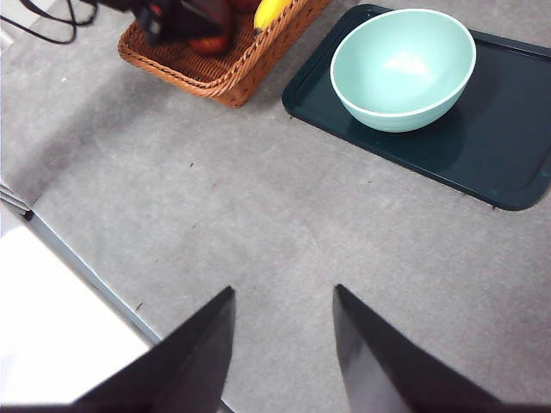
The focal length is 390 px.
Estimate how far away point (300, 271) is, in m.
0.343
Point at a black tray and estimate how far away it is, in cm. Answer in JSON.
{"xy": [486, 150], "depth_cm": 33.6}
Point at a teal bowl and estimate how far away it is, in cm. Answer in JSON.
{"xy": [402, 68], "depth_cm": 39.0}
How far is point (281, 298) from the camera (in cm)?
33.8
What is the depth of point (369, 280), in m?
0.322
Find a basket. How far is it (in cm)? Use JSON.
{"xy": [228, 79], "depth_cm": 38.4}
